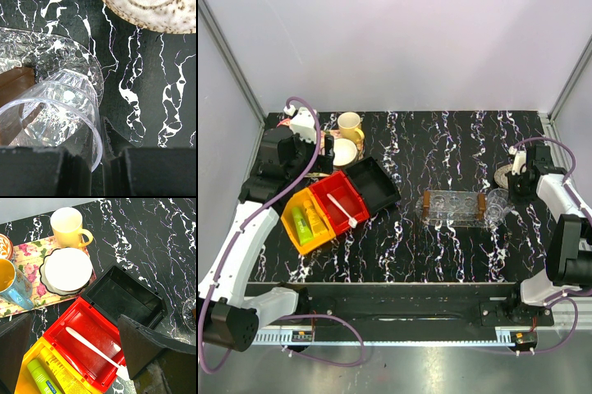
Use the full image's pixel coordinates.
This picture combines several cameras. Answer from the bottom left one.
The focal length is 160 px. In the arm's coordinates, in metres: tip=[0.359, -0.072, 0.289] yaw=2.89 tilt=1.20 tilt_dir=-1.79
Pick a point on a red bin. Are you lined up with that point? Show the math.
Red bin: at (83, 320)
Spot straight below the gripper: (81, 339)
Offset right in the image ~ 0.004 m
Offset up in the image ~ 0.050 m
Image right, in the arm's axes = (cos(yaw), sin(yaw)) = (cos(2.89), sin(2.89)) = (-0.969, 0.249)
Image up, in the arm's axes = (-sin(yaw), cos(yaw)) = (-0.249, -0.969)
Move = offset right * image right + offset up * image up = 0.004 * (-0.969, 0.249) + 0.050 * (-0.249, -0.969) = (-0.016, -0.047) m
New position = tip + move = (0.359, -0.072) + (-0.016, -0.047) = (0.343, -0.119) m
Distance to move = sqrt((-0.016)**2 + (-0.047)**2) = 0.050 m
Lined up (within 0.02 m)? 0.050 >= 0.02, so no
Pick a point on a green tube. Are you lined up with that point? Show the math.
Green tube: at (42, 379)
Spot straight below the gripper: (81, 339)
Offset right in the image ~ -0.088 m
Offset up in the image ~ -0.088 m
Image right, in the arm's axes = (cos(yaw), sin(yaw)) = (cos(2.89), sin(2.89)) = (-0.969, 0.249)
Image up, in the arm's axes = (-sin(yaw), cos(yaw)) = (-0.249, -0.969)
Move = offset right * image right + offset up * image up = -0.088 * (-0.969, 0.249) + (-0.088) * (-0.249, -0.969) = (0.107, 0.063) m
New position = tip + move = (0.359, -0.072) + (0.107, 0.063) = (0.466, -0.009) m
Distance to move = sqrt(0.107**2 + 0.063**2) = 0.124 m
Lined up (within 0.02 m)? 0.124 >= 0.02, so no
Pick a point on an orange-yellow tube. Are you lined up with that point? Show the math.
Orange-yellow tube: at (62, 374)
Spot straight below the gripper: (81, 339)
Offset right in the image ~ -0.041 m
Offset up in the image ~ -0.076 m
Image right, in the arm's axes = (cos(yaw), sin(yaw)) = (cos(2.89), sin(2.89)) = (-0.969, 0.249)
Image up, in the arm's axes = (-sin(yaw), cos(yaw)) = (-0.249, -0.969)
Move = offset right * image right + offset up * image up = -0.041 * (-0.969, 0.249) + (-0.076) * (-0.249, -0.969) = (0.059, 0.063) m
New position = tip + move = (0.359, -0.072) + (0.059, 0.063) = (0.418, -0.009) m
Distance to move = sqrt(0.059**2 + 0.063**2) = 0.086 m
Lined up (within 0.02 m)? 0.086 >= 0.02, so no
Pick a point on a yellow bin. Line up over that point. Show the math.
Yellow bin: at (25, 374)
Spot straight below the gripper: (81, 339)
Offset right in the image ~ -0.135 m
Offset up in the image ~ -0.081 m
Image right, in the arm's axes = (cos(yaw), sin(yaw)) = (cos(2.89), sin(2.89)) = (-0.969, 0.249)
Image up, in the arm's axes = (-sin(yaw), cos(yaw)) = (-0.249, -0.969)
Move = offset right * image right + offset up * image up = -0.135 * (-0.969, 0.249) + (-0.081) * (-0.249, -0.969) = (0.151, 0.045) m
New position = tip + move = (0.359, -0.072) + (0.151, 0.045) = (0.510, -0.027) m
Distance to move = sqrt(0.151**2 + 0.045**2) = 0.158 m
Lined up before the move (within 0.02 m)? 0.158 >= 0.02, so no
